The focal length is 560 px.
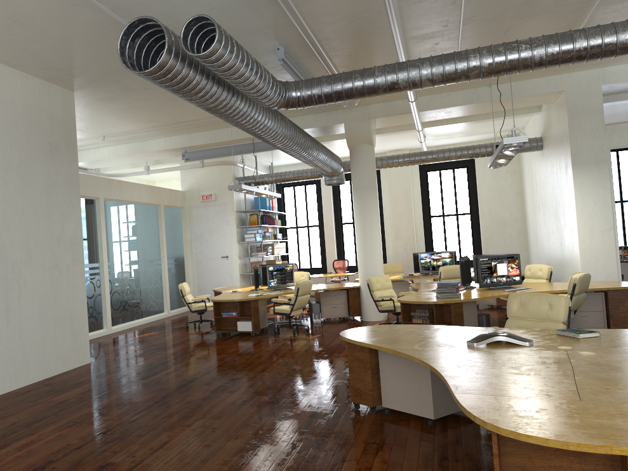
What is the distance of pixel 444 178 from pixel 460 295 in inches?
694

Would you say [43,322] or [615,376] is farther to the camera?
[43,322]

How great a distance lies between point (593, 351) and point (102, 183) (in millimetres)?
10105

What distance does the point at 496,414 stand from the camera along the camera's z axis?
312cm

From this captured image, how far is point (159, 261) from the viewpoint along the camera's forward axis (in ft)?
47.7

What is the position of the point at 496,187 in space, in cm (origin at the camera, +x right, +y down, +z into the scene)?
(529, -142, 1810)

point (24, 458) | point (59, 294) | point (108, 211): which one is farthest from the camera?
point (108, 211)

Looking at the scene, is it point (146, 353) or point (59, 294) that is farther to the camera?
point (146, 353)

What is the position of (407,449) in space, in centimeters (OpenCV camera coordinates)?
(72, 170, 469)

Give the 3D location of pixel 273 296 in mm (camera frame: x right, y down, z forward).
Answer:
(-797, 1186, 11072)

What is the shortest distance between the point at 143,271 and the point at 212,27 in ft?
31.5

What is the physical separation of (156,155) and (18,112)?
613 centimetres

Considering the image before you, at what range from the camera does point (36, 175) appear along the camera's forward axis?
7.61 meters

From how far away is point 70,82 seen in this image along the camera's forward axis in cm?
817

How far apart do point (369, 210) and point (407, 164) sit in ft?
9.55

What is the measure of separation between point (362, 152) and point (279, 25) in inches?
212

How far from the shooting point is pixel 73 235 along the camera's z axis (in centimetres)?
839

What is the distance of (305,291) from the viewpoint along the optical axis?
425 inches

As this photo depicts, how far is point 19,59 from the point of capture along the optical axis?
6.99 meters

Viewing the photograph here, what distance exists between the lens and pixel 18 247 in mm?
7130

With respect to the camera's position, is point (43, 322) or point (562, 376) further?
point (43, 322)

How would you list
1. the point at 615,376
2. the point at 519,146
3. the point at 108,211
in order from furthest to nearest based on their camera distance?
the point at 108,211
the point at 519,146
the point at 615,376

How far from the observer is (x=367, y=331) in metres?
6.05
